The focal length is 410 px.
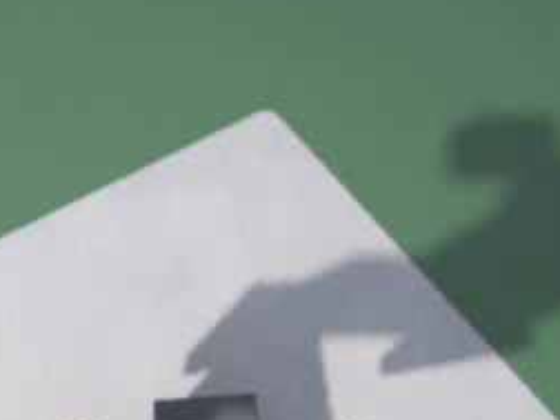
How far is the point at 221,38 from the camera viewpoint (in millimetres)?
334

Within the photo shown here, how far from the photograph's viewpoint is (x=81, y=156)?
0.848 ft

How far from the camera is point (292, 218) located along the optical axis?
9.99 inches

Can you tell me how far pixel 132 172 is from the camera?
0.257m

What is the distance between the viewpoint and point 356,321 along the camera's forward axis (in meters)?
0.223

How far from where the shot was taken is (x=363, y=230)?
0.256 meters

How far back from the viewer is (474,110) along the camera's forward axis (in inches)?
12.79

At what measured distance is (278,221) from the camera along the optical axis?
0.252 m
